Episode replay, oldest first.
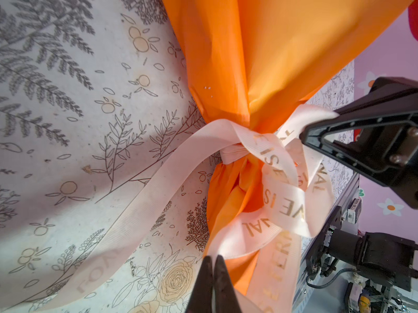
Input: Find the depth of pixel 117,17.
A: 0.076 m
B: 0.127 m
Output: B
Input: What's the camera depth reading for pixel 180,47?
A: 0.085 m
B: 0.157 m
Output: B
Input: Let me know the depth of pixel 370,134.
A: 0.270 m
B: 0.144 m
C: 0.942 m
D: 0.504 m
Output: B
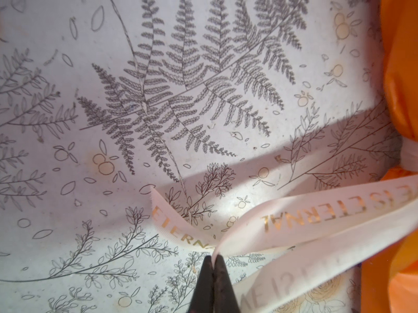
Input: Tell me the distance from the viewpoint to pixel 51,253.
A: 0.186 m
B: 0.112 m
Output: B
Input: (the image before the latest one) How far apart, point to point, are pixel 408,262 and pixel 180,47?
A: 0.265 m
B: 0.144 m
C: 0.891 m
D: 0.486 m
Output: D
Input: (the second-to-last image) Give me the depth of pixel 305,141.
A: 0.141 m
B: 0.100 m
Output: A
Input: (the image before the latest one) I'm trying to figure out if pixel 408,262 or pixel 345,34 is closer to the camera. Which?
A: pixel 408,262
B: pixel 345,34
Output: B
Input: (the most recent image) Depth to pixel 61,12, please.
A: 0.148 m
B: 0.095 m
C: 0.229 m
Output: B
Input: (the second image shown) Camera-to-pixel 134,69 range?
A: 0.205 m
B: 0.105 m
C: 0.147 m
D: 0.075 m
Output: B
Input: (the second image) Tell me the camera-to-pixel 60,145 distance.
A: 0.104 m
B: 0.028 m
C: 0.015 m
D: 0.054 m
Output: A
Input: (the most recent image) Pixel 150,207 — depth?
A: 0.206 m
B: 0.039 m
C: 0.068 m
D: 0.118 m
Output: D
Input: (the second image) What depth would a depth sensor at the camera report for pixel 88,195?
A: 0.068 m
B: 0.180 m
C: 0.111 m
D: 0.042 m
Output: C
